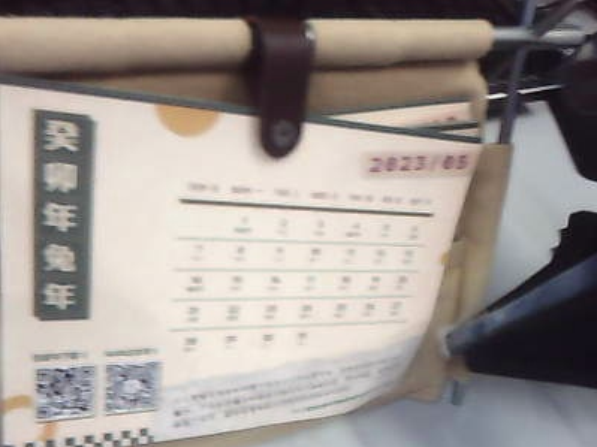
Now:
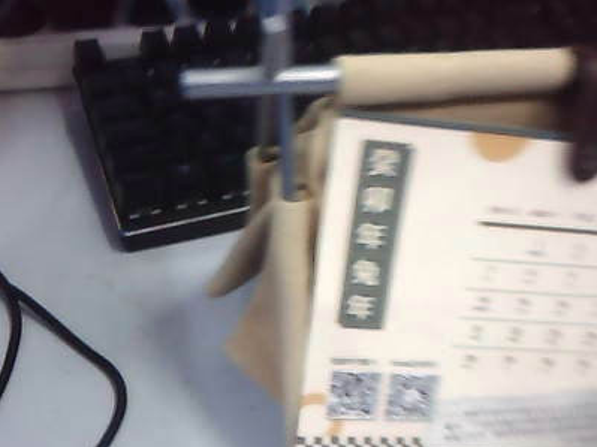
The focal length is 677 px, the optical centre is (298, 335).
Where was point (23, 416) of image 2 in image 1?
out of view
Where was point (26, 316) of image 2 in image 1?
out of view
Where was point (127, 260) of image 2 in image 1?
out of view
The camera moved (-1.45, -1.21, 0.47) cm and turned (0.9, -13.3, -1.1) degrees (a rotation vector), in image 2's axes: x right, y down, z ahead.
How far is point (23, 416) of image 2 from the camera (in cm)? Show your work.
Match in image 1: out of view, so can't triangulate
Depth by eye ≈ 27.9 cm
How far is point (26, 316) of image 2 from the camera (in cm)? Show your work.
Match in image 1: out of view, so can't triangulate
Depth by eye ≈ 31.0 cm
